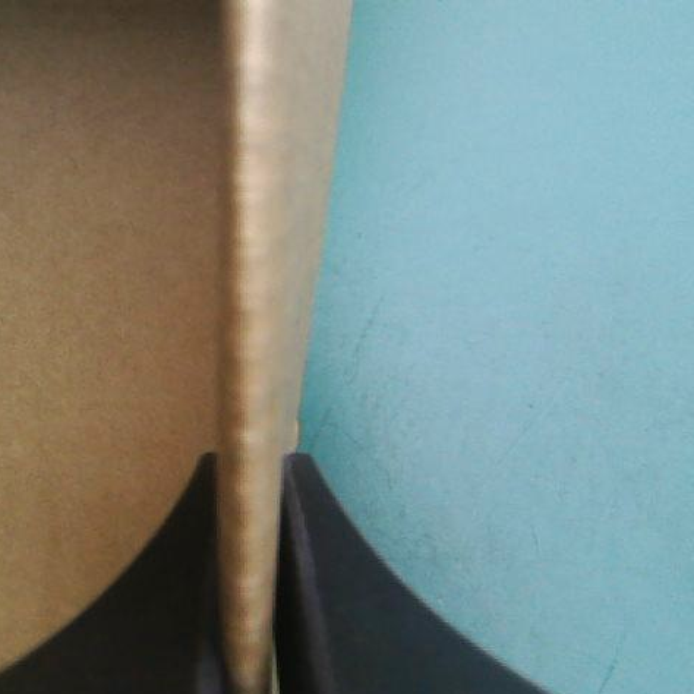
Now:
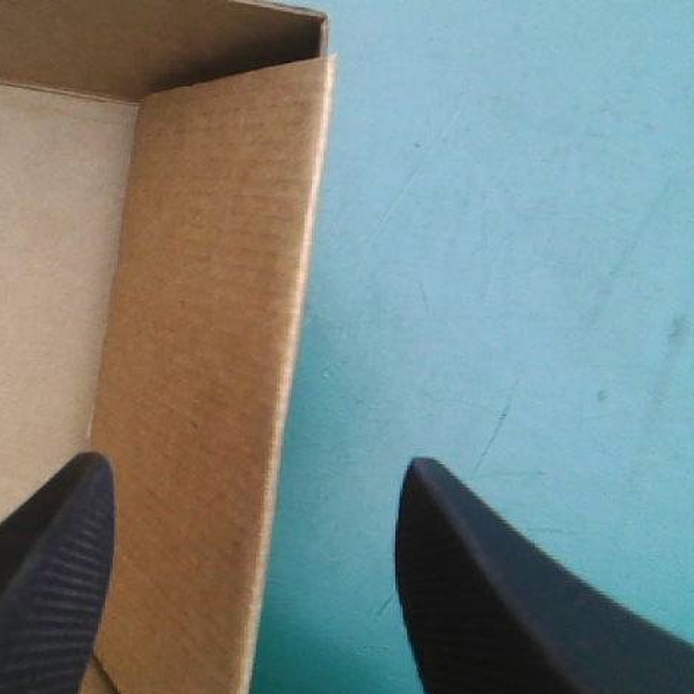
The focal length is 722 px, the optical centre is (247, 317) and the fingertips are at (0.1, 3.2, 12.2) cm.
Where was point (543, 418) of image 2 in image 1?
[650, 676]
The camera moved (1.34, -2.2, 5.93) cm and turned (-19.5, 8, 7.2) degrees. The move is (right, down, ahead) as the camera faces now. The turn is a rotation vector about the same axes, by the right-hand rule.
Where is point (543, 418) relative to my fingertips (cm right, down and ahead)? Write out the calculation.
Match in image 1: (650, 676)
Lens distortion: small
Without the rotation = (650, 676) rotated by (19.5, -8, -7.2) degrees = (520, 354)
Disparity in y = 354 − 418 = -64 px
Pixels from centre = 354 − 317 = 37 px
Depth = (focal length × move down − pixels from centre × move ahead) / disparity = (722 × (-2.2) − 37 × 5.93) / (-64) = (-1588.4 − 219.41) / (-64) = -1807.81 / (-64) = 28.2 cm
Right of the camera = (x − centre x) × depth / focal length = (543 − 247) × 28.2 / 722 = 11.6 cm
Down from the camera = (y − centre y) × depth / focal length = (418 − 317) × 28.2 / 722 = 3.9 cm
Offset = (right, down, depth) − fingertips = (11.6, 3.9, 28.2) − (0.1, 3.2, 12.2) = (11.5, 0.7, 16.0) cm
Between the fingers? no
